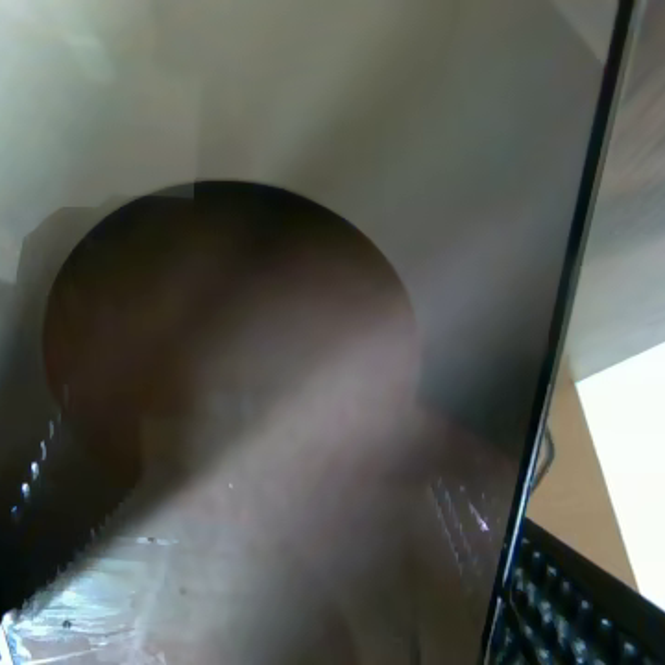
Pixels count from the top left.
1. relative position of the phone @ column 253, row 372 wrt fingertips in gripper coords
right by 0.0 inches, up by 1.4 inches, back by 0.2 inches
